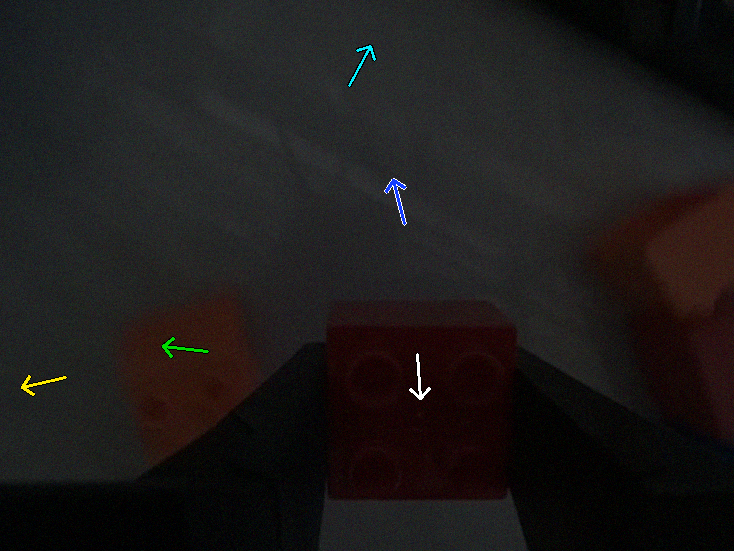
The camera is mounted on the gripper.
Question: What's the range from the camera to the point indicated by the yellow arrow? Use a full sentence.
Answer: The point indicated by the yellow arrow has a depth from the camera of 15.6 cm.

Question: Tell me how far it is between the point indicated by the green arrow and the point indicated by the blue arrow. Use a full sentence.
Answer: The real-world distance between the point indicated by the green arrow and the point indicated by the blue arrow is approximately 7.8 cm.

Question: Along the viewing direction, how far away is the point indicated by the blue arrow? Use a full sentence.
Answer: In camera coordinates, the point indicated by the blue arrow has a depth of 15.7 cm.

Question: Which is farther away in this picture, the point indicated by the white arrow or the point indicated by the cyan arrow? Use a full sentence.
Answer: In this photo, of the point indicated by the white arrow and the point indicated by the cyan arrow, the more distant one is the point indicated by the cyan arrow.

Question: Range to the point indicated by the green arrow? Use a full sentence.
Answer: From where the picture was taken, the point indicated by the green arrow is about 13.9 cm away.

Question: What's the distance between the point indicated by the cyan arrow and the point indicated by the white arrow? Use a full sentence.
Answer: Measured point to point, the point indicated by the cyan arrow and the point indicated by the white arrow are 10.8 cm apart.

